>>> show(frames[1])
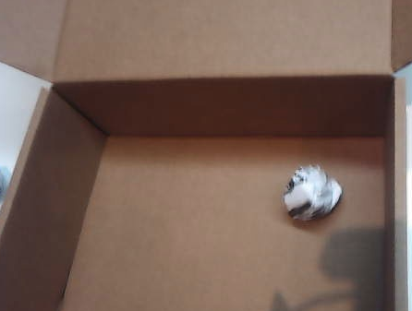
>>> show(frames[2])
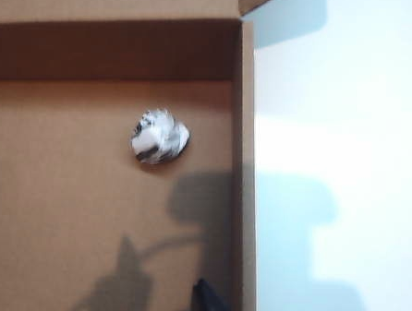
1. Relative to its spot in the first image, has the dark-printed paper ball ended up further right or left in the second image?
left
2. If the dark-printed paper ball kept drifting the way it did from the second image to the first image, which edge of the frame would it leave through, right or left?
right
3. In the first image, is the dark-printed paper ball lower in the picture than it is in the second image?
yes
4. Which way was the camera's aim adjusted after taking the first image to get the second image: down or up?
down
